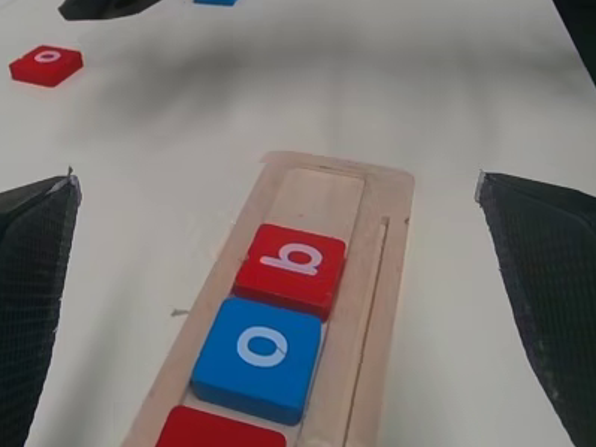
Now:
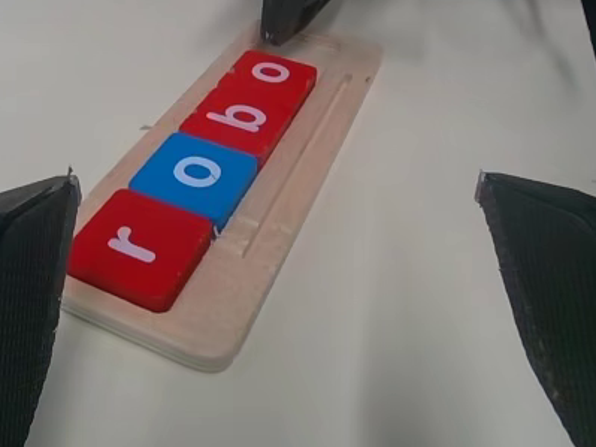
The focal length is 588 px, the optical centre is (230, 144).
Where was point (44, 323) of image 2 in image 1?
on the gripper
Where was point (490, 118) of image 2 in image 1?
hidden
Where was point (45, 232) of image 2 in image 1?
on the gripper
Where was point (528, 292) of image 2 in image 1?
on the gripper
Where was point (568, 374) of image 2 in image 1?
on the gripper
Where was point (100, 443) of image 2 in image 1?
out of view
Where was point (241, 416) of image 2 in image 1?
out of view
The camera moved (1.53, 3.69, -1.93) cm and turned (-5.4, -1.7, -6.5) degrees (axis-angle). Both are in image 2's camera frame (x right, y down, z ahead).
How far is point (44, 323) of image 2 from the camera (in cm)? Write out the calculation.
In image 1: it moves with the camera, so can't triangulate
Depth by eye ~ 8.5 cm
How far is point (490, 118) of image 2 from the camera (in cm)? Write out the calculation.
In image 1: hidden, so can't triangulate
Depth by eye ~ 22.6 cm
